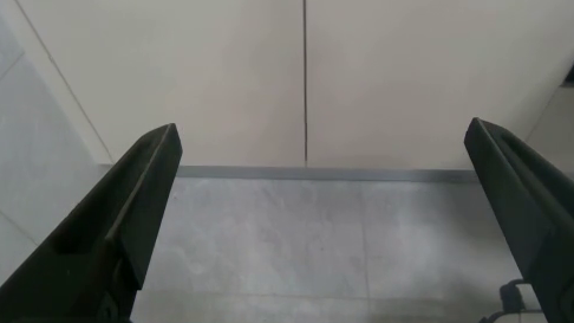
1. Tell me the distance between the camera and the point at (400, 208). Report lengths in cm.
Around 81.3 cm
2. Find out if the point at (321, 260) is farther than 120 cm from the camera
No
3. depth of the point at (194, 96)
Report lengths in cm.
Around 62.4 cm
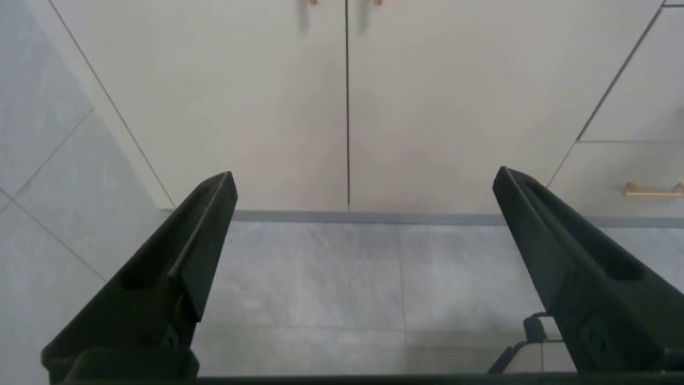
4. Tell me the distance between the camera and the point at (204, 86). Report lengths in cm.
Around 53.2 cm
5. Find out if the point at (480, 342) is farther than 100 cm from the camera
No
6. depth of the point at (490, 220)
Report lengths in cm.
Around 84.4 cm
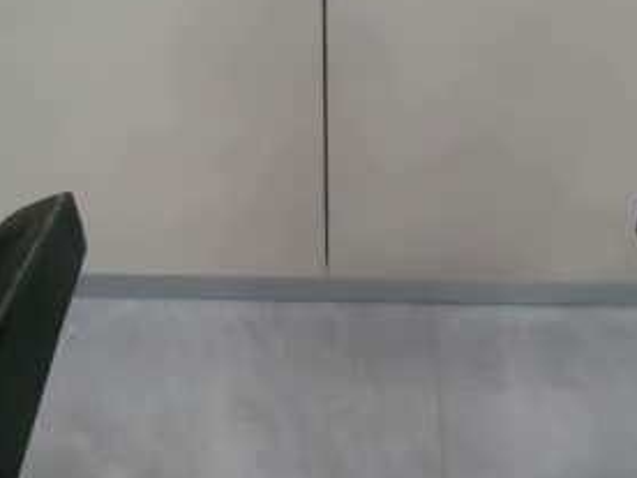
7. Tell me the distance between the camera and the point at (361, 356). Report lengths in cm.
Around 81.3 cm
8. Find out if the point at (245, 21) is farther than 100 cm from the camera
No
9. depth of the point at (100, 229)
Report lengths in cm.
Around 70.6 cm
